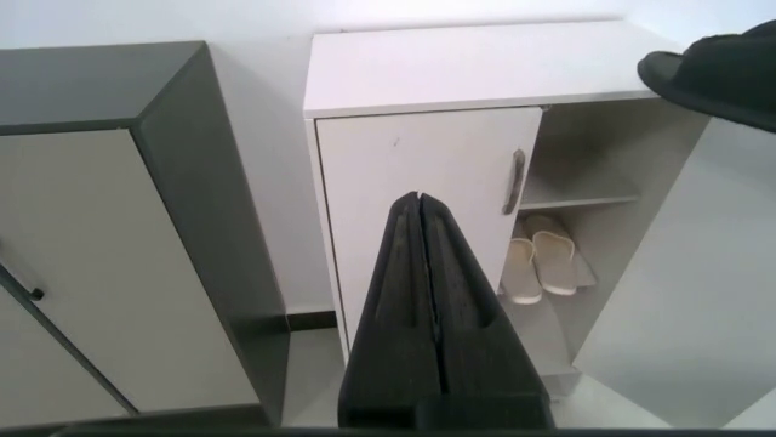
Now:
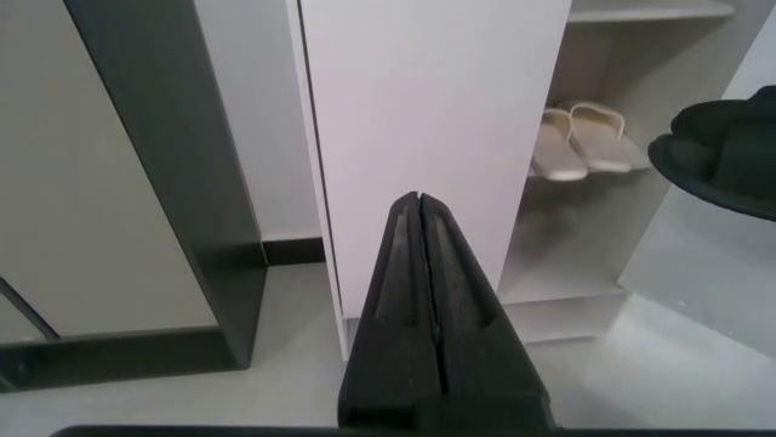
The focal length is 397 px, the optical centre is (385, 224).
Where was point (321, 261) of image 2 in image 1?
[334, 325]
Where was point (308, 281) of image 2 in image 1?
[324, 346]
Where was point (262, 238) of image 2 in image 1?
[286, 311]
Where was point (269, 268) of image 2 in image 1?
[292, 334]
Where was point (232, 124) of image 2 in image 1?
[266, 234]
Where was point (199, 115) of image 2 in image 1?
[246, 247]
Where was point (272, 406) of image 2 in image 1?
out of view
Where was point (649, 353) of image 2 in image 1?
[601, 414]
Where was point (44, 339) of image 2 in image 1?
[128, 414]
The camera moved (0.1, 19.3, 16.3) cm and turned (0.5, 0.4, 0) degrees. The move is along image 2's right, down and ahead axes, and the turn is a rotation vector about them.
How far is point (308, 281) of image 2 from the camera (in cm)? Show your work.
In image 1: (324, 346)
Lens distortion: small
Without the rotation = (324, 346) rotated by (-0.5, -0.4, 0) degrees = (321, 350)
Disparity in y = 350 - 281 = 69 px
Pixels from centre = 350 - 224 = 126 px
Depth = (focal length * move down - pixels from centre * move ahead) / disparity = (397 * 19.3 - 126 * 16.3) / 69 = (7662.1 - 2053.8) / 69 = 5608.3 / 69 = 81.3 cm
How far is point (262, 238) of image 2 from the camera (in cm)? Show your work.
In image 1: (286, 311)
Lens distortion: small
Without the rotation = (286, 311) rotated by (-0.5, -0.4, 0) degrees = (283, 315)
Disparity in y = 315 - 238 = 77 px
Pixels from centre = 315 - 224 = 91 px
Depth = (focal length * move down - pixels from centre * move ahead) / disparity = (397 * 19.3 - 91 * 16.3) / 77 = (7662.1 - 1483.3) / 77 = 6178.8 / 77 = 80.2 cm
